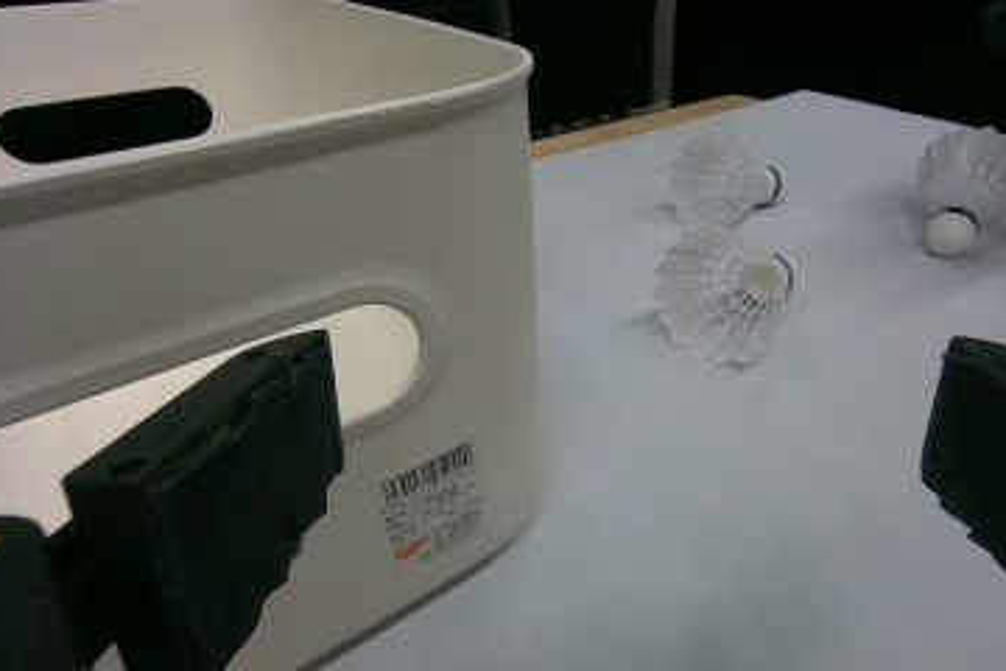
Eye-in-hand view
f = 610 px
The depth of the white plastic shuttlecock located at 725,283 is 0.294m.
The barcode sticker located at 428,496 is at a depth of 0.157m.
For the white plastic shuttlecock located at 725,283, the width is 0.060m.
